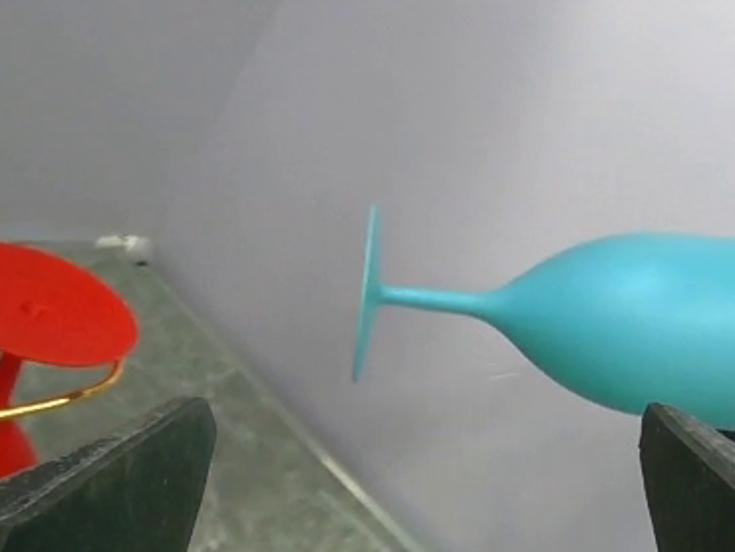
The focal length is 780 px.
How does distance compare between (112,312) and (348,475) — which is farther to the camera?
(348,475)

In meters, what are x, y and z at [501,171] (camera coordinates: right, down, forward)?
(0.136, -0.104, 0.782)

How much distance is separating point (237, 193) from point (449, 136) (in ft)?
0.940

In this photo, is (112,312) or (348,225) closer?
(112,312)

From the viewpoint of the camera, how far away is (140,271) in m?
0.968

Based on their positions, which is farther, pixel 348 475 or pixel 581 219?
pixel 348 475

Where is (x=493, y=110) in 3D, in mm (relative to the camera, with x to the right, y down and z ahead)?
(127, -165, 780)

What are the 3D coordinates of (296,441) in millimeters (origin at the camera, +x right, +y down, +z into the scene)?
(-77, 185, 869)

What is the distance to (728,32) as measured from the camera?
662mm

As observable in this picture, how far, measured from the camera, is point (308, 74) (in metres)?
0.888

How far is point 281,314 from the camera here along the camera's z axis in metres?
0.946

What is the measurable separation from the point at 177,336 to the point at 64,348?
62.3 cm

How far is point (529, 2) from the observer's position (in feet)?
2.461

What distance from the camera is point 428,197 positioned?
0.828 m

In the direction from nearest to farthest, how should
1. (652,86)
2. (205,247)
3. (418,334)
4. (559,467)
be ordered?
(652,86), (559,467), (418,334), (205,247)

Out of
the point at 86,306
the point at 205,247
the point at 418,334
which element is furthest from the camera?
the point at 205,247

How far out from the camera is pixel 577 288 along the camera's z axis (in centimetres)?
29.9

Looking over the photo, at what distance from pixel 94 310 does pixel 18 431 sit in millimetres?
70

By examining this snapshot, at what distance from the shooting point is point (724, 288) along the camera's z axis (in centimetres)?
28.6

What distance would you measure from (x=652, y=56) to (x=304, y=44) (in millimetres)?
381

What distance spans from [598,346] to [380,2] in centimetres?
62.6

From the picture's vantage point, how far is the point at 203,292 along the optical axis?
1005 mm

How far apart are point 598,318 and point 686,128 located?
46.8 centimetres
